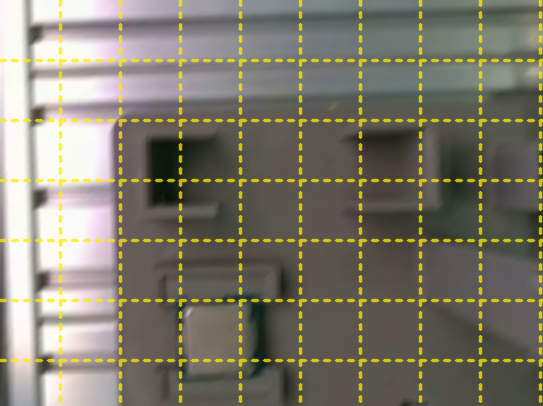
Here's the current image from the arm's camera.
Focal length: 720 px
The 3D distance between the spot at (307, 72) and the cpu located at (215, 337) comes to 0.133 metres.
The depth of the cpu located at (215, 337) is 0.330 metres.
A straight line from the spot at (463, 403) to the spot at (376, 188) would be 0.109 metres long.
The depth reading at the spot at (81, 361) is 0.346 metres.
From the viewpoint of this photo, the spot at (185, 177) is 0.340 metres away.
